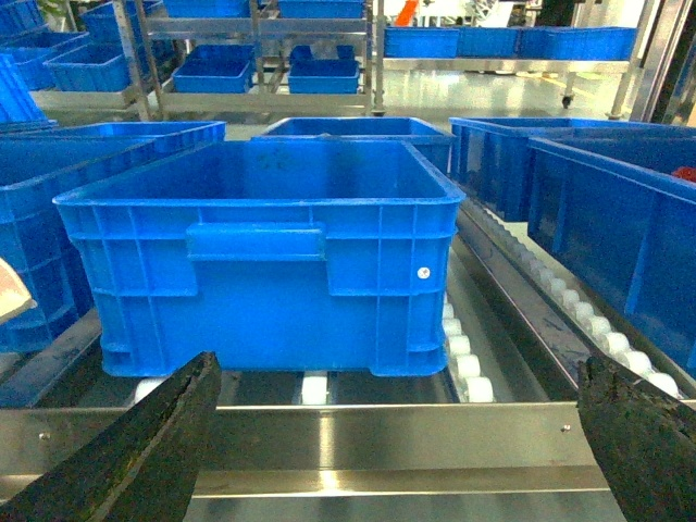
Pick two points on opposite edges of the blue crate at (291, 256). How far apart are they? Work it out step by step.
Physical size ≈ 29.4 cm
Edges: (82, 257), (446, 256)
Size in pixels = √((446 − 82)² + (257 − 256)²) = 364 px
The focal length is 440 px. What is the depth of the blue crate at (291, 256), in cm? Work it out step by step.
Depth = focal length × physical size / size in pixels = 440 × 29.4 / 364 = 35.5 cm
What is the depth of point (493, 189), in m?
0.891
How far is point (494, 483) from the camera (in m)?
0.372
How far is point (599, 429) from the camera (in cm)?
9.0
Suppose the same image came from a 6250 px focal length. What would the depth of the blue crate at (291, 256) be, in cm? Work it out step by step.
Depth = focal length × physical size / size in pixels = 6250 × 29.4 / 364 = 504.8 cm
